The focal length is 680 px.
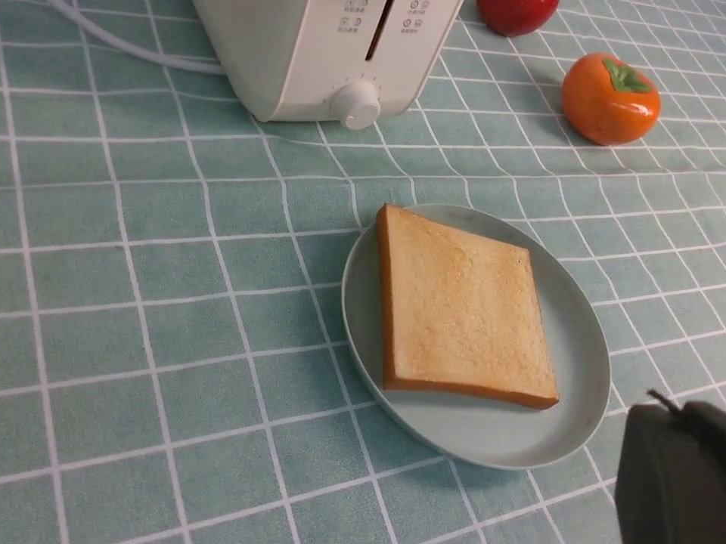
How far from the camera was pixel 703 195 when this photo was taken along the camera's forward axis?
2.059 feet

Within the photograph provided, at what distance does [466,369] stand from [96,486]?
0.193 metres

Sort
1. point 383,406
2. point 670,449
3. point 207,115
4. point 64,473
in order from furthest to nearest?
point 207,115
point 383,406
point 64,473
point 670,449

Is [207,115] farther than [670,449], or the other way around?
[207,115]

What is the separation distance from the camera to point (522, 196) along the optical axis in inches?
20.62

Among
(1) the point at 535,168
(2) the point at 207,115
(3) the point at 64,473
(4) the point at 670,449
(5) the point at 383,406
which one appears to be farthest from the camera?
(1) the point at 535,168

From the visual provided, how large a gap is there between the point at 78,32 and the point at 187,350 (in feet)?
0.732

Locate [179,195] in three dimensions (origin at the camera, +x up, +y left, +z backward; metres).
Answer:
(0.044, 0.105, -0.401)

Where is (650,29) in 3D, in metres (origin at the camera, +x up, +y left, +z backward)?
(0.280, -0.330, -0.773)

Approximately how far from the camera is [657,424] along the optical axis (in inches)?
4.04

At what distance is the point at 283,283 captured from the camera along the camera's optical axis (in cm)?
39.8

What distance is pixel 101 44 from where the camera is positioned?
0.439 meters

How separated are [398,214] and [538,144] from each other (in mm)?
210

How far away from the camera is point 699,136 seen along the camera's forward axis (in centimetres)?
68.5

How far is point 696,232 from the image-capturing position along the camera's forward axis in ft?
1.935

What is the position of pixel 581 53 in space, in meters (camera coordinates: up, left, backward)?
(0.220, -0.219, -0.677)

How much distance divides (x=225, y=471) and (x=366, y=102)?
0.764 ft

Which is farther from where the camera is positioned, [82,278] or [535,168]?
[535,168]

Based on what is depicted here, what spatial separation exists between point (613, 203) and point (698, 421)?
1.627 ft

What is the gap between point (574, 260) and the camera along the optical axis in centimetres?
50.8

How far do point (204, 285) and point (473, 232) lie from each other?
0.608 ft

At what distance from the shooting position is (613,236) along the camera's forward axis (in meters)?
0.543

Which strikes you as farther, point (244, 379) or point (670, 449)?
point (244, 379)
